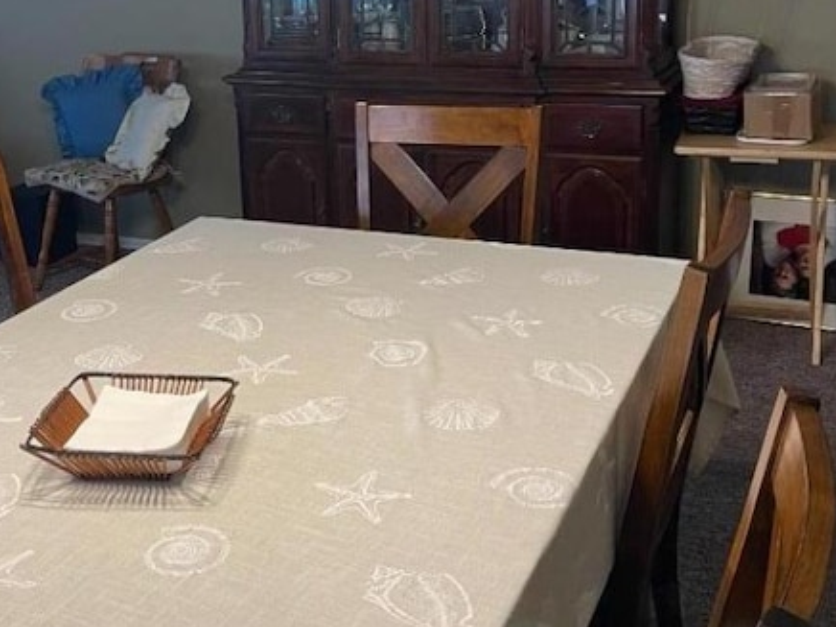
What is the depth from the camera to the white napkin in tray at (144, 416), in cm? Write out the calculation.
Edge pixels: (64, 448), (207, 390)
Real size across the line of sight ≈ 18.6 cm
Apparent size = √((207 − 64)² + (448 − 390)²) = 154 px
Focal length ≈ 1120 px
Distance = focal length × real size / apparent size = 1120 × 18.6 / 154 = 135.3 cm
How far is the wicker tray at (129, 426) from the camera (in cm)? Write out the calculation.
Edge pixels: (32, 424), (219, 432)
Real size across the line of sight ≈ 22.5 cm
Apparent size = √((219 − 32)² + (432 − 424)²) = 187 px
Distance = focal length × real size / apparent size = 1120 × 22.5 / 187 = 134.8 cm
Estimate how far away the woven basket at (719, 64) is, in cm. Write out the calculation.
Edge pixels: (678, 58), (757, 58)
Real size across the line of sight ≈ 23.6 cm
Apparent size = 757 − 678 = 79 px
Distance = focal length × real size / apparent size = 1120 × 23.6 / 79 = 334.6 cm
